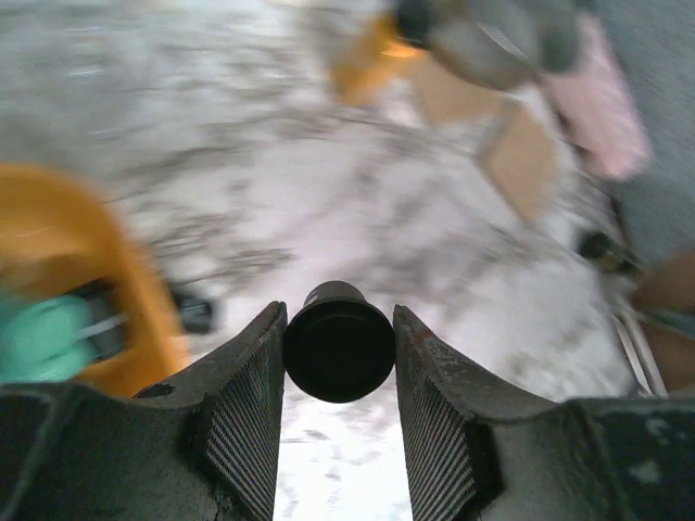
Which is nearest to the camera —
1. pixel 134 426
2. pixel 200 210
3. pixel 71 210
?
pixel 134 426

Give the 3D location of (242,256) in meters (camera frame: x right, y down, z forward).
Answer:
(-0.079, -0.004, 0.320)

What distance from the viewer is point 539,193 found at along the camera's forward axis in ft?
1.787

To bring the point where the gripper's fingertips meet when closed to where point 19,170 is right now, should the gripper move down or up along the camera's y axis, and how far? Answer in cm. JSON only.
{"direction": "up", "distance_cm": 6.1}

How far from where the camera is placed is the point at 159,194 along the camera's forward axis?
0.972 feet

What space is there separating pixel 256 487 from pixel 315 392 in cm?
4.6

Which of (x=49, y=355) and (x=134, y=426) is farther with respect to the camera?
(x=49, y=355)

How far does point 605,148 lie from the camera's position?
0.586 metres

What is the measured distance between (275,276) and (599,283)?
0.491 m

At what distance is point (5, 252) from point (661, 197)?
0.825 m

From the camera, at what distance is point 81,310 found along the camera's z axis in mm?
224

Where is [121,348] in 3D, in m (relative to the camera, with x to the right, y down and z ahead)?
(-0.130, 0.050, 0.243)

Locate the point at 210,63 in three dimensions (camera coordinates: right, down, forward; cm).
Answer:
(-11.0, -15.9, 33.9)

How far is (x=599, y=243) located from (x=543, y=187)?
0.106 meters

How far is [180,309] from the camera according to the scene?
261 mm

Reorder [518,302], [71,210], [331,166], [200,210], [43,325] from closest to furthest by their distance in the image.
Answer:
[43,325], [71,210], [200,210], [331,166], [518,302]

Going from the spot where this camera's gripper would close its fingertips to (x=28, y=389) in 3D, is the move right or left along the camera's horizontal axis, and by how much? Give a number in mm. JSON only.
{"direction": "left", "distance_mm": 20}

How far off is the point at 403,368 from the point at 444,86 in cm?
43.6

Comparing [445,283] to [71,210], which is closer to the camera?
[71,210]

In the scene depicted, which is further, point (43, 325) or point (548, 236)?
point (548, 236)

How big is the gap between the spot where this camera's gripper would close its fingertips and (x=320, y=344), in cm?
2.0

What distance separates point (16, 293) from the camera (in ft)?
0.707

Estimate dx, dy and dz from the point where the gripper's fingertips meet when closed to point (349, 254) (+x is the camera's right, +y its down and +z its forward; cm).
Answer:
(0.8, -2.5, 22.3)

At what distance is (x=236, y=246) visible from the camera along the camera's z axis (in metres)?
0.319

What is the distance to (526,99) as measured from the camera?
583mm

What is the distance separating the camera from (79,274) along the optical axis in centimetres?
25.7

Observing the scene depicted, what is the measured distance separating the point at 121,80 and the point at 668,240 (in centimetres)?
78.2
